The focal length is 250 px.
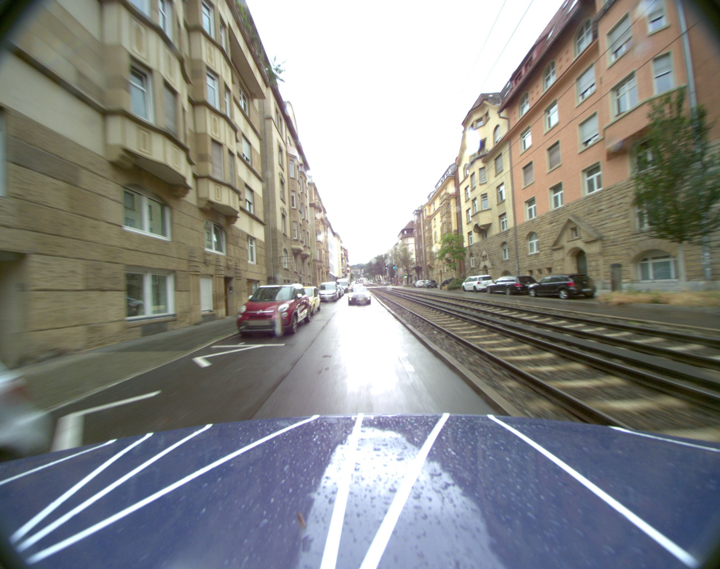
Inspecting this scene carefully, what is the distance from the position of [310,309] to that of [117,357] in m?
6.19

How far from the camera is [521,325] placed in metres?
8.43

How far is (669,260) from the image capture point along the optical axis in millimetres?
13659

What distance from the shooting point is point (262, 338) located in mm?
7381

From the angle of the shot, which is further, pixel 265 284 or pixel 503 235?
pixel 503 235

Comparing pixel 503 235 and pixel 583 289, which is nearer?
pixel 583 289

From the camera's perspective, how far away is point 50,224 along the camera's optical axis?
5614 mm

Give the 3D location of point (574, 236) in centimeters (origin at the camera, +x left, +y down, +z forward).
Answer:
(-1602, -385, 1906)

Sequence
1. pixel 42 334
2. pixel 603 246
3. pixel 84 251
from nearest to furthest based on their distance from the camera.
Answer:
1. pixel 42 334
2. pixel 84 251
3. pixel 603 246

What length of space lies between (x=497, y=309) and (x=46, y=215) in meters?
15.8

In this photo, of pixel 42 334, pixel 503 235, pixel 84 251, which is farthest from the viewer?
pixel 503 235

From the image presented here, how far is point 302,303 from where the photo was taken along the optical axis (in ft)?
31.4

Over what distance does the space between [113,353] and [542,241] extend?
27.8 meters

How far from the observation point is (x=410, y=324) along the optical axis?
967 centimetres

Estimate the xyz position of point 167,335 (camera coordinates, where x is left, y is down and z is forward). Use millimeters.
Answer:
(6752, 1657, 8783)

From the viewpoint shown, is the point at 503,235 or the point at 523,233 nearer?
the point at 523,233

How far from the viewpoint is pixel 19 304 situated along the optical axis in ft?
17.0

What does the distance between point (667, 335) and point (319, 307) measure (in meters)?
13.5

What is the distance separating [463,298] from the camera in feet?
61.4

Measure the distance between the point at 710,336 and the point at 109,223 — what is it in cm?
1491

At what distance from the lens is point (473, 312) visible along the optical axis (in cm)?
1214

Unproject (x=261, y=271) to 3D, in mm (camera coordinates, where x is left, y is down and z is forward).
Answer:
(6904, -1128, 17416)

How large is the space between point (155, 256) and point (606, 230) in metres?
24.3
